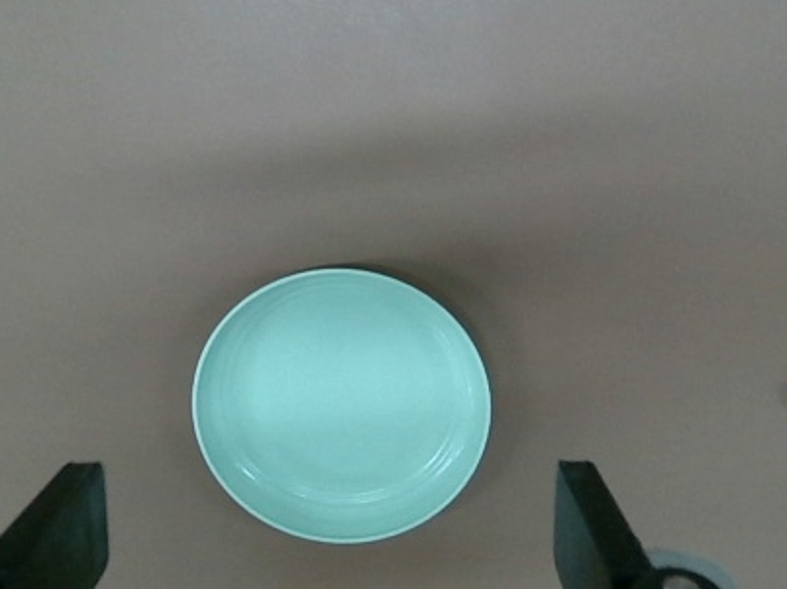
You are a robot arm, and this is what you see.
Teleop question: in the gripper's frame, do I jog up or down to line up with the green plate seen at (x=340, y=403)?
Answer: down
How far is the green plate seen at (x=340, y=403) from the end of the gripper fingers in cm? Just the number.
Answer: 37.4
